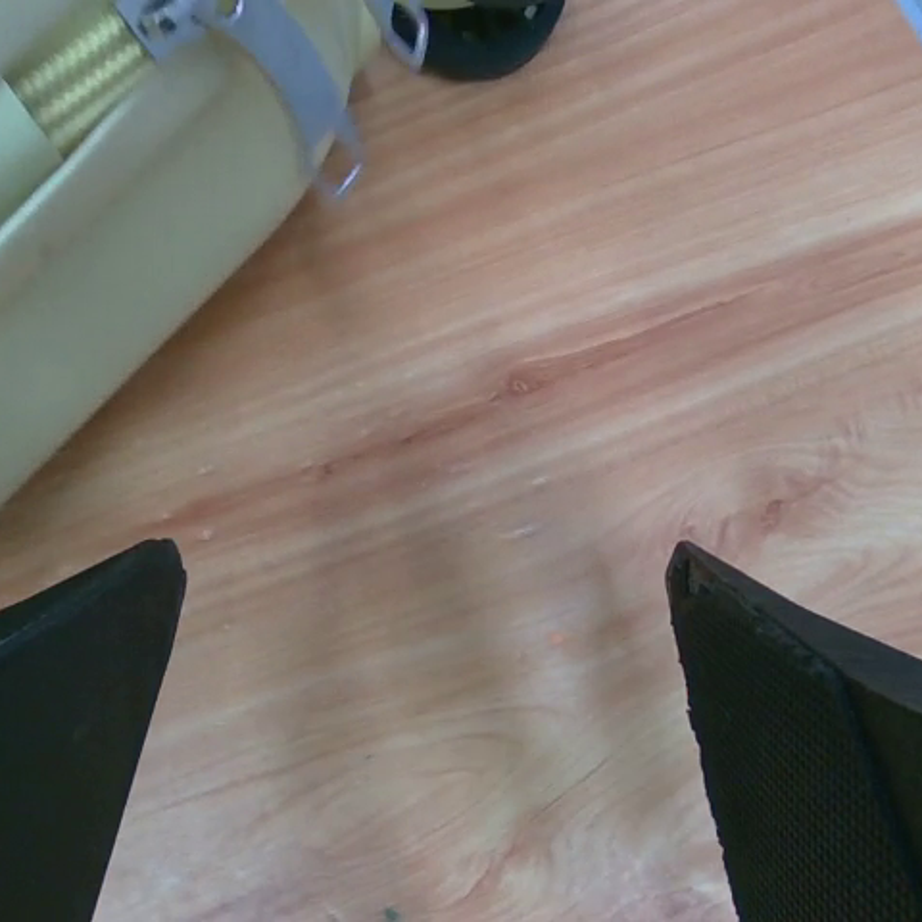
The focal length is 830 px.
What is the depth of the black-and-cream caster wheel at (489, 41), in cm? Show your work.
Actual size ≈ 3.3 cm
Endpoints: (427, 41), (544, 41)
Size in the image = 544 - 427 = 117 px
Distance from the camera = focal length × actual size / size in the image = 830 × 3.3 / 117 = 23.4 cm
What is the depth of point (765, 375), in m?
0.21
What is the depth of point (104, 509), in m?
0.21
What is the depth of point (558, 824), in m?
0.19
